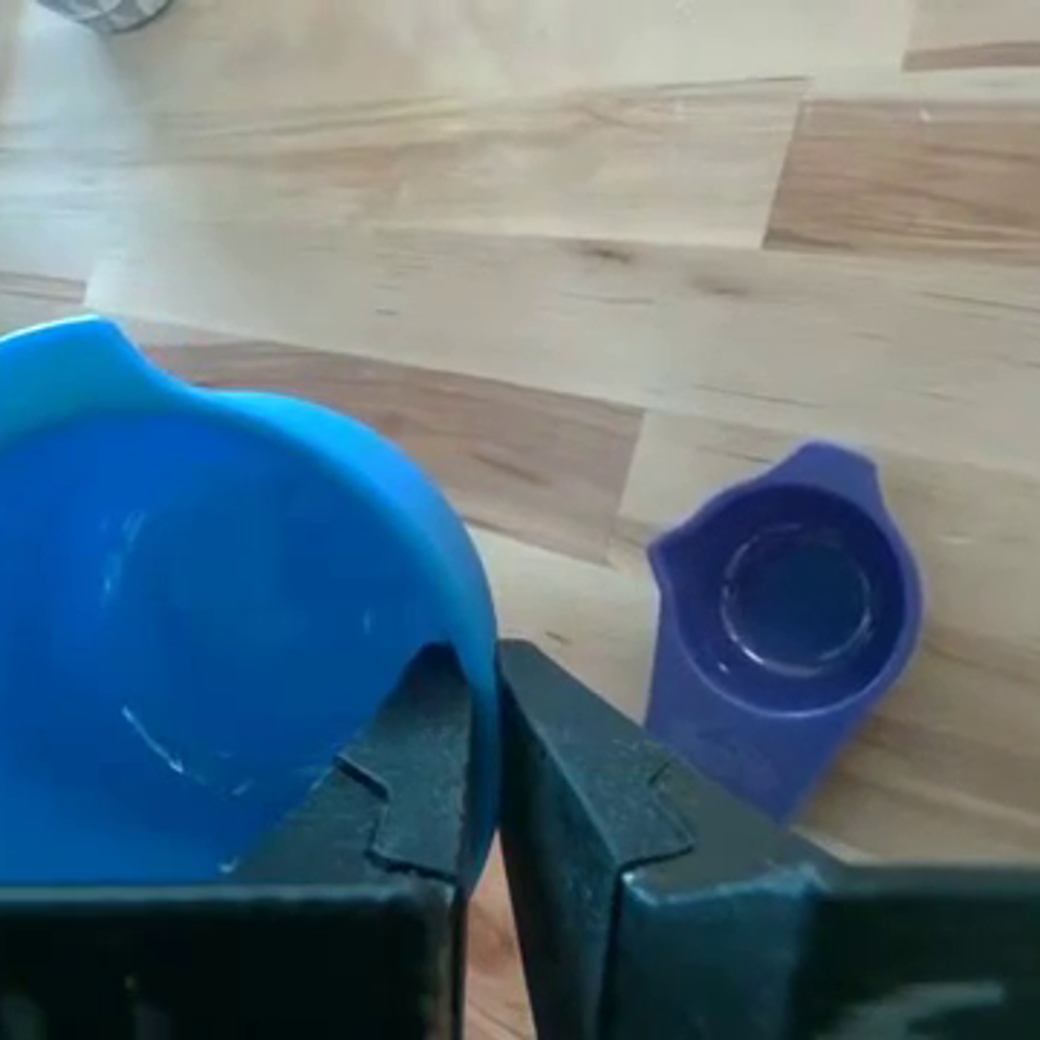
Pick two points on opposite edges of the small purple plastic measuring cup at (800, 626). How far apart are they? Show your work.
True size ≈ 5.6 cm
Edge pixels: (673, 531), (885, 691)
Apparent size = √((885 - 673)² + (691 - 531)²) = 266 px
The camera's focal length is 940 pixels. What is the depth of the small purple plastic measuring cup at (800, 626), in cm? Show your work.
Depth = focal length × true size / apparent size = 940 × 5.6 / 266 = 19.8 cm
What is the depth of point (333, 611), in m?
0.128
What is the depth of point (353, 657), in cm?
12.8
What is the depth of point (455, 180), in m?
0.300
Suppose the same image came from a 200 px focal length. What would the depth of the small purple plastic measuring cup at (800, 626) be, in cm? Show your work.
Depth = focal length × true size / apparent size = 200 × 5.6 / 266 = 4.2 cm
